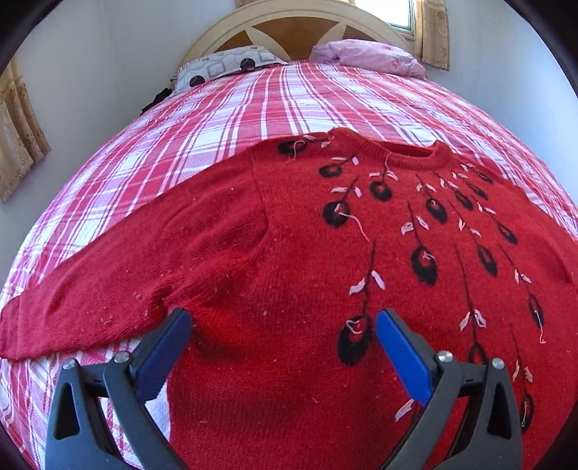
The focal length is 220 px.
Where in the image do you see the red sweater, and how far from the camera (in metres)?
(289, 289), 0.127 metres

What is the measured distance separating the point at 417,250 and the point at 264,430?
0.147 metres

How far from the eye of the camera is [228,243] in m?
0.153

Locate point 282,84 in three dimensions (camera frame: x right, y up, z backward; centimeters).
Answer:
(0.0, 47.8, -52.7)

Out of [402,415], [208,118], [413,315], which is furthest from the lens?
[208,118]

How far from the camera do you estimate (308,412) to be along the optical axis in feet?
0.279

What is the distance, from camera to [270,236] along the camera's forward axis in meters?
0.152

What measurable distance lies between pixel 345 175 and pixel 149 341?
199mm

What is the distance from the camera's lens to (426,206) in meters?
0.162

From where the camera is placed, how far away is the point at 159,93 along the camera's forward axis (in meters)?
1.199

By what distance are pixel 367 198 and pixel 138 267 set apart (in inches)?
7.87

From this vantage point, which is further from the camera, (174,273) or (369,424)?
(174,273)

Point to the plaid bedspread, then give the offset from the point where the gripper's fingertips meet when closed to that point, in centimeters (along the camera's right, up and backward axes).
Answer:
(253, 109), offset (-5.5, 29.8, -23.2)

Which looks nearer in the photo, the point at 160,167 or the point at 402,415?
the point at 402,415

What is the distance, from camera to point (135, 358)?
62mm

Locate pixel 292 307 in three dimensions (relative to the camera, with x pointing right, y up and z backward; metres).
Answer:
(0.005, -0.034, -0.120)

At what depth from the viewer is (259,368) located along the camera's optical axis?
3.93 inches

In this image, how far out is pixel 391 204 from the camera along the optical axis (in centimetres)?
16.7

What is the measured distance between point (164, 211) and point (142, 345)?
153 millimetres
